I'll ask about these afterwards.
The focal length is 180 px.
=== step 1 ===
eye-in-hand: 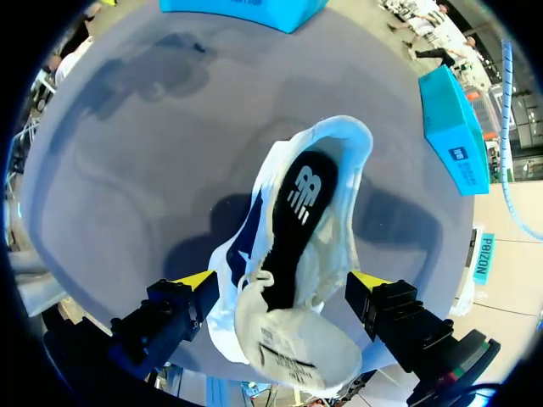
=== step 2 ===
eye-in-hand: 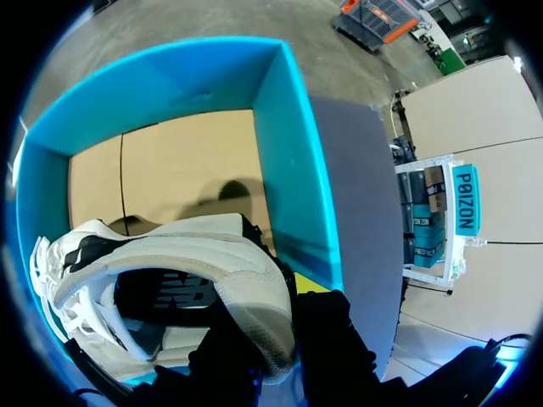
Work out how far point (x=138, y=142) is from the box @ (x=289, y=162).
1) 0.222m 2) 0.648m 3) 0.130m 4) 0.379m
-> 1
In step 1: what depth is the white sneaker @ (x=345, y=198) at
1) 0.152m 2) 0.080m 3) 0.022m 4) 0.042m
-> 1
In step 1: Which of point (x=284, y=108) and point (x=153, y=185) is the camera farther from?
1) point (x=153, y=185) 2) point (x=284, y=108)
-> 2
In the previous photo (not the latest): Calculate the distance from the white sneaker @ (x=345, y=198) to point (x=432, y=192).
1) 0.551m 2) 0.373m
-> 2
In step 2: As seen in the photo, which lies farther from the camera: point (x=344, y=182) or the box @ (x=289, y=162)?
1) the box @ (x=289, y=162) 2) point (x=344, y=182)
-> 2
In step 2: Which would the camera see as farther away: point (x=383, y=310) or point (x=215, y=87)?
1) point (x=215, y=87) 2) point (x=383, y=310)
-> 2
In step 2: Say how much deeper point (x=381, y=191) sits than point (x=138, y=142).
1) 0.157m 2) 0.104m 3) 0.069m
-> 1
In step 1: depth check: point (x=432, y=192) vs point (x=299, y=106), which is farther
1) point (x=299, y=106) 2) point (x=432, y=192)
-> 2
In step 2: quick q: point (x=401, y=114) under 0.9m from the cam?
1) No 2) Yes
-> 1
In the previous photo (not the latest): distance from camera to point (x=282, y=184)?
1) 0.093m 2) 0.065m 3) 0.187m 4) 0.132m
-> 3
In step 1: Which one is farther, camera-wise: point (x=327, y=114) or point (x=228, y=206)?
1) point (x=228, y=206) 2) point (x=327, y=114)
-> 2
